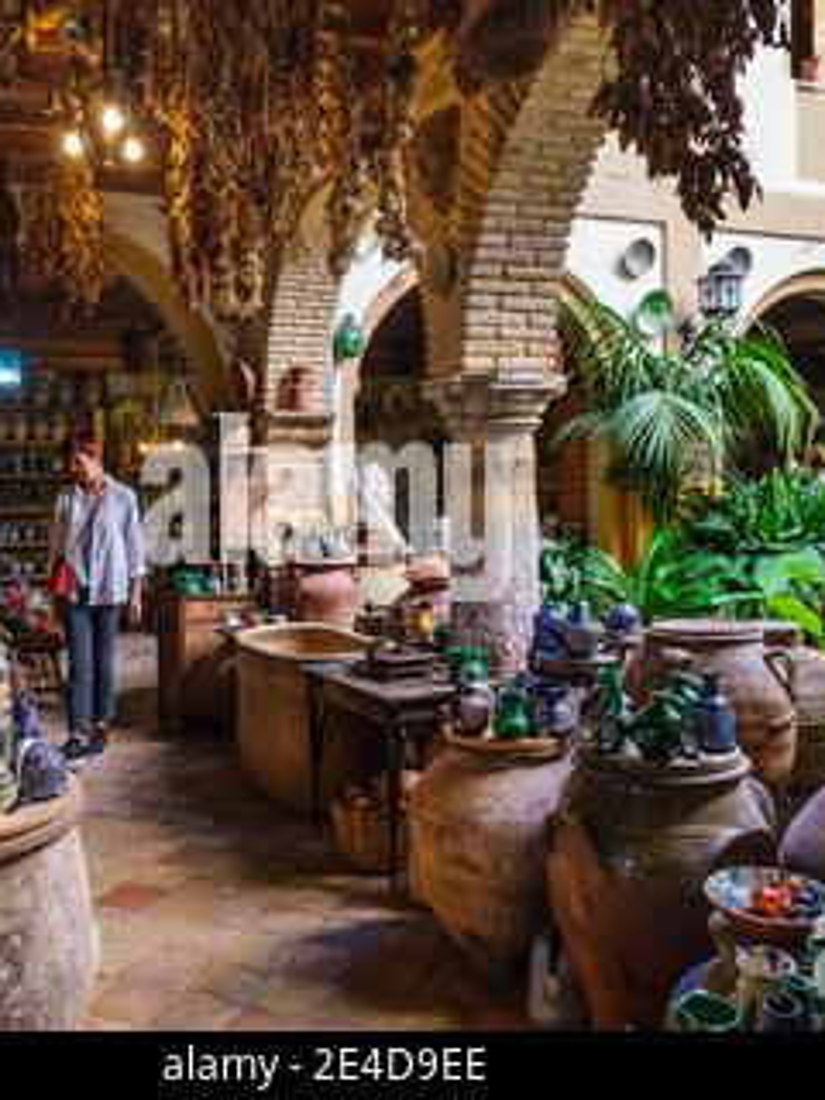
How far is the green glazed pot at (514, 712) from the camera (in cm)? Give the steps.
Edge pixels: (514, 685), (514, 739)
Real size: about 16.7 cm
Size in pixels = 739 - 685 = 54 px
Focal length: about 1020 px
Distance from the camera = focal length * real size / size in pixels = 1020 * 16.7 / 54 = 315.4 cm
